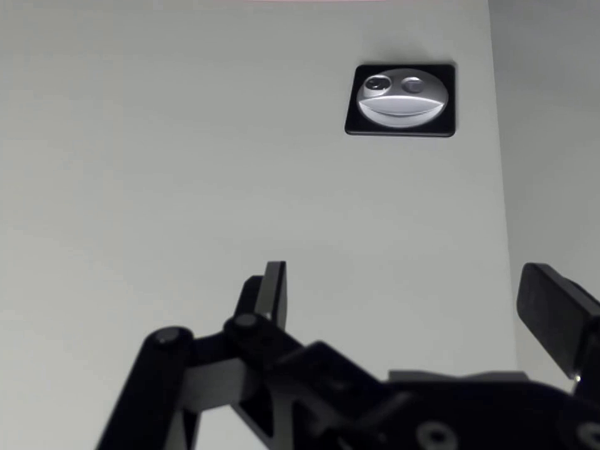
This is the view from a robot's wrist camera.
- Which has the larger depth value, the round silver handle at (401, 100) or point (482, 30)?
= point (482, 30)
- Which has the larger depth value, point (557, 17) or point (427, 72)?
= point (557, 17)
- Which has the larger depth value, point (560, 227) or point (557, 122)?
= point (557, 122)
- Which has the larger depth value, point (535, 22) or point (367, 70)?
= point (535, 22)
